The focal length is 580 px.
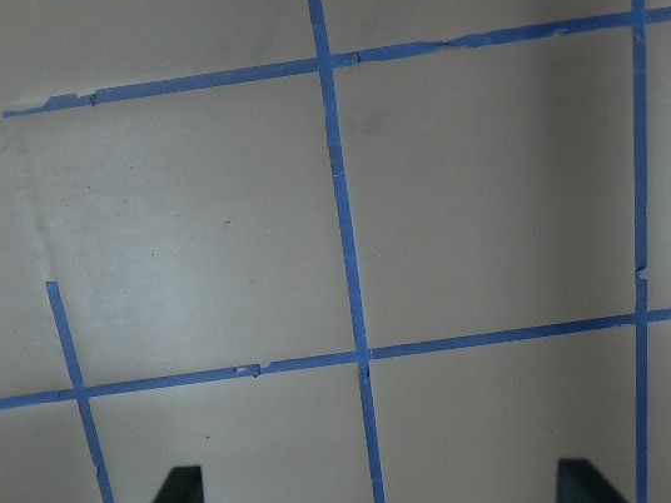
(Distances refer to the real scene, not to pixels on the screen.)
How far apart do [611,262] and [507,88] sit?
168 millimetres

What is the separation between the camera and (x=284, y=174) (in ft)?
1.51

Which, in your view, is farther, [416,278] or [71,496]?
[71,496]

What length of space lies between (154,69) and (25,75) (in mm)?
98

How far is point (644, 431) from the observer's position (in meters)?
0.52

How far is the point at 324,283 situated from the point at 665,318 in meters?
0.29

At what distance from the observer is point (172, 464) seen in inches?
20.34

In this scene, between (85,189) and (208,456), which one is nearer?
(85,189)

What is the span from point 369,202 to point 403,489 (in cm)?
26.6

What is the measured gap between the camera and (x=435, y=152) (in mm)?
460

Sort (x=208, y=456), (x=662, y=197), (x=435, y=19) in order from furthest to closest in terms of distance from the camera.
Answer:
1. (x=208, y=456)
2. (x=662, y=197)
3. (x=435, y=19)

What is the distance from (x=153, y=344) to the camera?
1.610ft

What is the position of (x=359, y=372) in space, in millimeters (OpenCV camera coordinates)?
(21, 104, 500)

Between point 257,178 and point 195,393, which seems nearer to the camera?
point 257,178

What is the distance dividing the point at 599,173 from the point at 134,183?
36.9cm

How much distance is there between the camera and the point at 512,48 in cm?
44.4

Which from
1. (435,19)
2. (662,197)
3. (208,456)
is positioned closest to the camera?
(435,19)

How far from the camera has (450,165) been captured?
46.3 cm

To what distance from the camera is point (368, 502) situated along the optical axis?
52.8 cm

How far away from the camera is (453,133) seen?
17.99 inches

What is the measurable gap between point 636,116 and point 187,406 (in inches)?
17.26

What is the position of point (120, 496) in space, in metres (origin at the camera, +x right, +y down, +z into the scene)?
(-0.195, 0.223, 0.523)

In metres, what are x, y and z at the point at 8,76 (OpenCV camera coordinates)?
(-0.248, -0.132, 0.442)
